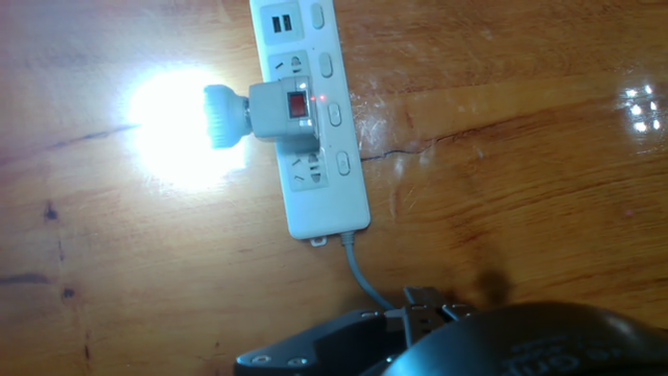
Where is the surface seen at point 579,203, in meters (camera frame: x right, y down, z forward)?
(0.215, 0.012, 0.426)

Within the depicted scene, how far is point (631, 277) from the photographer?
42.3 cm

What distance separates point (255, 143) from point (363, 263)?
5.83 inches

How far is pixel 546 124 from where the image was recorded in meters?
0.429

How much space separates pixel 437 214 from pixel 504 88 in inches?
5.12

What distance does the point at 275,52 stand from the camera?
1.324ft

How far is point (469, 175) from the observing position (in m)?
0.429

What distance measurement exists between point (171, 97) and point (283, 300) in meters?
0.212

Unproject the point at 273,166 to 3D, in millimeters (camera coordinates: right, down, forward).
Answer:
(-61, -22, 432)

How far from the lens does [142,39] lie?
0.437 metres

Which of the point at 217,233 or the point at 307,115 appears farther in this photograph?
the point at 217,233

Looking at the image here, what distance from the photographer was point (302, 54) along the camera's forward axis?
0.402m

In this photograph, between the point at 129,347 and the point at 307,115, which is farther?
the point at 129,347

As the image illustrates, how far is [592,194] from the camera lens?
0.426 meters

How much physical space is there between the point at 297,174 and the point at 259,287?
11.1 centimetres

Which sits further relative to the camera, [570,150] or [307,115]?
[570,150]

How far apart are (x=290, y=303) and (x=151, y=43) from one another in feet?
0.887

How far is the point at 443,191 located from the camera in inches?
16.87

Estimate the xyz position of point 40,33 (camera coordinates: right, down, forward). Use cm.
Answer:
(-27.9, -14.5, 43.9)

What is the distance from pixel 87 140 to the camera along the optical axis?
435mm

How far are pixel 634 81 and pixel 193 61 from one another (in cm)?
40.2
